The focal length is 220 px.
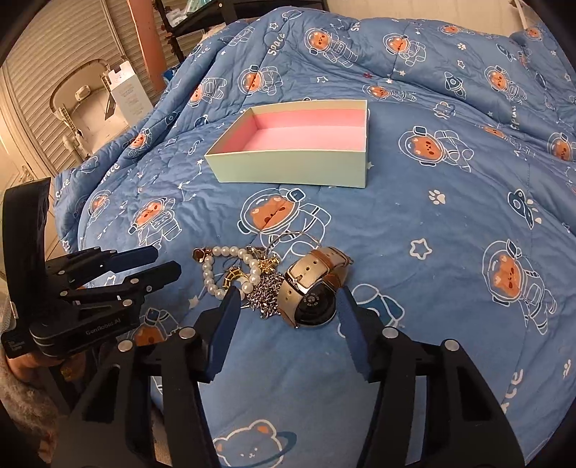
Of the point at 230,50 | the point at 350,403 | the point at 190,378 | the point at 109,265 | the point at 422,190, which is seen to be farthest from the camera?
the point at 230,50

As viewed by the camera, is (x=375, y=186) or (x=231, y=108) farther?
(x=231, y=108)

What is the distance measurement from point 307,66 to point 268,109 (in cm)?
22.6

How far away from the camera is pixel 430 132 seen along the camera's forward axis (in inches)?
9.74

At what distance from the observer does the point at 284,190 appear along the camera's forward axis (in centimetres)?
26.0

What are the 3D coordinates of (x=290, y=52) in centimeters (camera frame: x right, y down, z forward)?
(0.8, -43.1, 40.3)

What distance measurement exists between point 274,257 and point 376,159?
0.18 meters

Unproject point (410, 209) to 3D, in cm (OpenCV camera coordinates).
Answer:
(12.2, -2.3, 19.4)

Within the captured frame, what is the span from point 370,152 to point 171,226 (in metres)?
0.28

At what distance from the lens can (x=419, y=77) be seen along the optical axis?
329 mm

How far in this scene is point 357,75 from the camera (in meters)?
0.41

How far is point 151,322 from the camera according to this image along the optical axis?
172 millimetres

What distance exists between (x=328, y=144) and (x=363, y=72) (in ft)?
0.95

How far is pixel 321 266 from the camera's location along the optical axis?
12.4 cm

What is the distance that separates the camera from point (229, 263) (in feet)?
0.68

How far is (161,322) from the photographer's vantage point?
0.560 feet

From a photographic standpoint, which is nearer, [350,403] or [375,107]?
[350,403]
